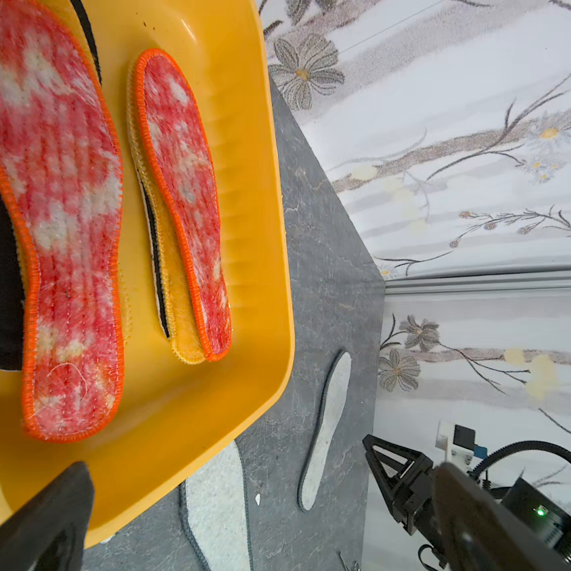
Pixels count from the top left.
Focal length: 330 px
For alignment with the taller yellow box near <186, 407>, is a left correction of the hand required? Answer yes or no. -> Yes
Along the gripper's forward direction, how far do the fingertips have left to the taller yellow box near <186, 407> in mm? -> Approximately 142 millimetres
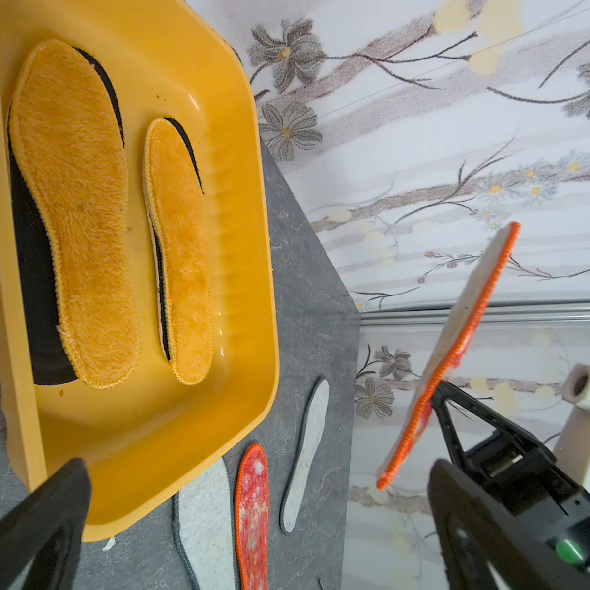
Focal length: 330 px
For alignment with the red mottled insole near <252, 494>, is a left correction of the hand required? Answer yes or no. -> Yes
Along the gripper's forward direction, how far do the fingertips have left to the black insole near <52, 369> in mm? -> Approximately 111 millimetres
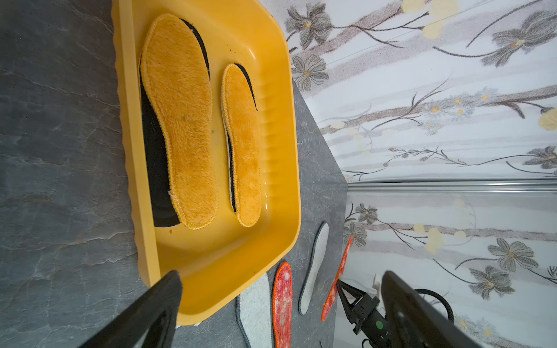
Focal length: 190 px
For alignment with the black insole near <165, 216>, is a left correction of the hand required? Answer yes or no. -> Yes
Along the gripper's forward direction, how far do the fingertips have left to the fluffy orange-yellow insole near <175, 76> in mm? -> Approximately 171 millimetres
